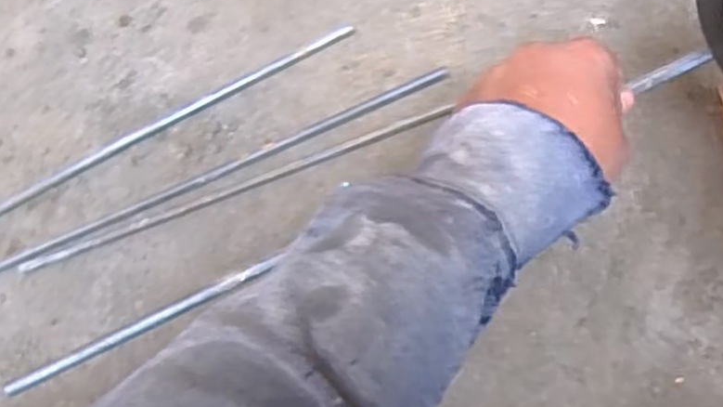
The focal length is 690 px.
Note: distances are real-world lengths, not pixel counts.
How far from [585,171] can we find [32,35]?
1.386 ft

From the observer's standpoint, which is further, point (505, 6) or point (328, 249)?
point (505, 6)

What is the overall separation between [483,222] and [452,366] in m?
0.06

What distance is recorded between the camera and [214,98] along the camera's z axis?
1.642 ft

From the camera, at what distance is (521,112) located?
295mm

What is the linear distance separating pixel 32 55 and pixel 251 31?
174mm

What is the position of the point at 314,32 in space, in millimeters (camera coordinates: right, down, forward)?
(-37, -127, 510)

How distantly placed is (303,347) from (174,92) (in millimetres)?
332

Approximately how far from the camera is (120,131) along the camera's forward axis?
1.661ft

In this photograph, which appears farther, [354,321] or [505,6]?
[505,6]

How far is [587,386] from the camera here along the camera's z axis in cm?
50.6

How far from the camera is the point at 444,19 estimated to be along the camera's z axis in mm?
510

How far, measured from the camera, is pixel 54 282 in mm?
505

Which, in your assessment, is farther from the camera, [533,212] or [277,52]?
[277,52]

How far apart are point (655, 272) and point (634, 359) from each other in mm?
62

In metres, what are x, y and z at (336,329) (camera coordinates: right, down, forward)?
(-0.010, 0.044, 0.240)

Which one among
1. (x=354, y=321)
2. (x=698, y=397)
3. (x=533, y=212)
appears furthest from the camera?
(x=698, y=397)

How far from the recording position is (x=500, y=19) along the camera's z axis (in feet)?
1.67

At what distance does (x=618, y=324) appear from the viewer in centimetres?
51.7

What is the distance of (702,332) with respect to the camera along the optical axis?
50.4 centimetres

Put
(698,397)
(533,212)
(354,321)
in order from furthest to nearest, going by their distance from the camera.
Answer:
(698,397), (533,212), (354,321)

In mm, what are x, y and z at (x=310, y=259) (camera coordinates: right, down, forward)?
(-20, 21, 263)

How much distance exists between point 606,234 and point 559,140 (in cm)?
23.2
